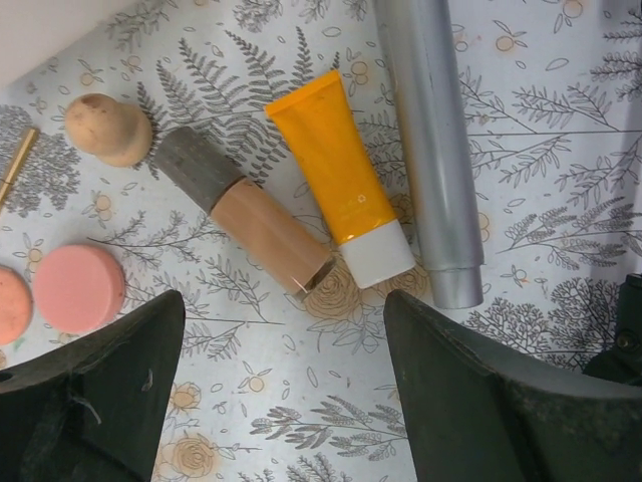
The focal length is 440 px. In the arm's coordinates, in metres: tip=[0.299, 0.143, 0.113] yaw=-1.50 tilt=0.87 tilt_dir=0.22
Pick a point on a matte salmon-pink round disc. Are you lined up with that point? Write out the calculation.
Matte salmon-pink round disc: pixel (79, 280)
Spot straight below the gripper: (312, 278)
Error right in the picture ≈ -0.145 m
Error up in the picture ≈ -0.005 m
Picture right, in the arm's axes = (cos(yaw), sin(yaw)) = (cos(-1.50), sin(-1.50)) = (0.071, -0.997)
Picture up, in the arm's axes = (-sin(yaw), cos(yaw)) = (0.997, 0.071)
Move = error right × picture right + error up × picture up = -0.145 × (0.071, -0.997) + (-0.005) × (0.997, 0.071) = (-0.015, 0.144) m
Target = tip + move = (0.299, 0.143) + (-0.015, 0.144) = (0.284, 0.287) m
Distance to move = √((-0.015)² + 0.144²) = 0.145 m
Lined up (within 0.02 m)? 0.145 ≥ 0.02, so no
